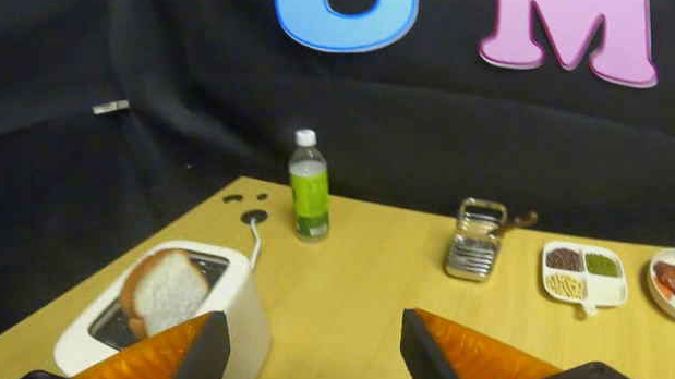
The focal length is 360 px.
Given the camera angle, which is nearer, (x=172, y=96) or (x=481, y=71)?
(x=481, y=71)

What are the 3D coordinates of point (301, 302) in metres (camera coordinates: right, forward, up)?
(-0.050, 0.492, -0.187)

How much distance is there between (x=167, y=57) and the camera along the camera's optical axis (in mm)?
806

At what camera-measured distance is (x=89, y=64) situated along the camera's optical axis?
702 mm

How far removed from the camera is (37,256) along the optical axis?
2.119 feet

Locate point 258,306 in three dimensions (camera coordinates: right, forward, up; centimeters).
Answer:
(-8.0, 34.9, -14.1)

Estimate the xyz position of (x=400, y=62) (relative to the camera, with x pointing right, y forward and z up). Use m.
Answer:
(0.122, 0.627, 0.272)

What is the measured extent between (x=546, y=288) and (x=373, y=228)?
34.1 cm

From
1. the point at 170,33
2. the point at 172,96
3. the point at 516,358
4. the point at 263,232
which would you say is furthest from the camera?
the point at 172,96

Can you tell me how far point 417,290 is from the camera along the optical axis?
1.677 ft

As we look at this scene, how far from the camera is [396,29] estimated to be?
595 millimetres

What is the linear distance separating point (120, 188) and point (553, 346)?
3.440 ft

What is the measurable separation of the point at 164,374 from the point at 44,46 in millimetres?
917

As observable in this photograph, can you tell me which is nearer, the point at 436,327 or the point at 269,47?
the point at 436,327

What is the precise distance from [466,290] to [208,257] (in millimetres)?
376

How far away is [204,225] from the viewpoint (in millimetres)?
687

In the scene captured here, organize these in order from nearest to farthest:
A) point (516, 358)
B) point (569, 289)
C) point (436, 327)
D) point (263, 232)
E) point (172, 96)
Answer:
point (516, 358)
point (436, 327)
point (569, 289)
point (263, 232)
point (172, 96)

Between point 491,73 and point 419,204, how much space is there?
13.80 inches

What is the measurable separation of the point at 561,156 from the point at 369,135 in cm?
39.9

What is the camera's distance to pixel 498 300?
47.4 centimetres

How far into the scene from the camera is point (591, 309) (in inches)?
15.78

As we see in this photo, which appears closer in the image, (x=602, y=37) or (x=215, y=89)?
(x=602, y=37)

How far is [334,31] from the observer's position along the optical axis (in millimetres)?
638
